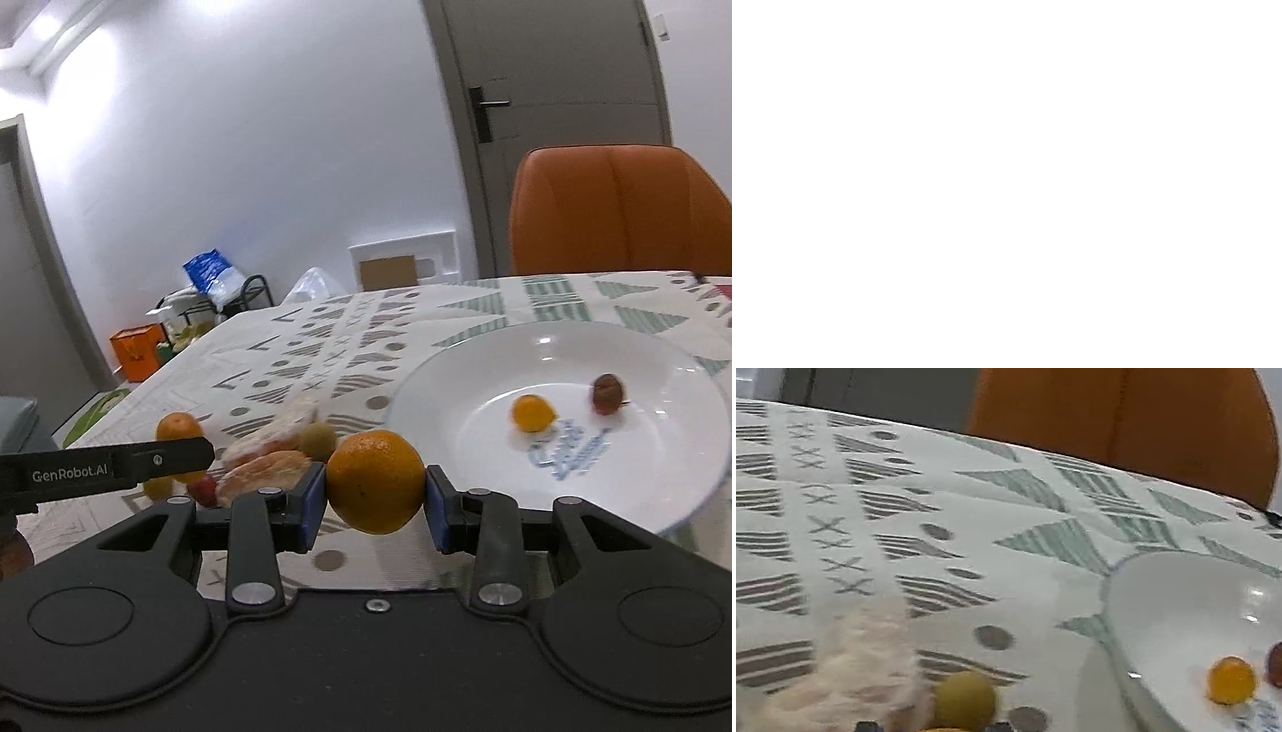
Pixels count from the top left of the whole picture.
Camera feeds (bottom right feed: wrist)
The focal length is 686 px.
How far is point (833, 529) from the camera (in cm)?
35.8
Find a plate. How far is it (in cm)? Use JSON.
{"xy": [1165, 625], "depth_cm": 33.8}
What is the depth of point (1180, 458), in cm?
87.7
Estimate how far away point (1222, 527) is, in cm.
52.5
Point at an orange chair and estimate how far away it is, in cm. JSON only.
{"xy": [1128, 382], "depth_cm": 83.9}
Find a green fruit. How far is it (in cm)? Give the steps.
Position in the image: (965, 701)
Opposite edges: (934, 693), (998, 708)
Span in the image = √((998 - 934)² + (708 - 693)²) = 66 px
Actual span ≈ 2.5 cm
Depth = focal length × actual span / span in the image = 686 × 2.5 / 66 = 26.0 cm
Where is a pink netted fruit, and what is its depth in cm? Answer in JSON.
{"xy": [843, 690], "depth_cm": 23.7}
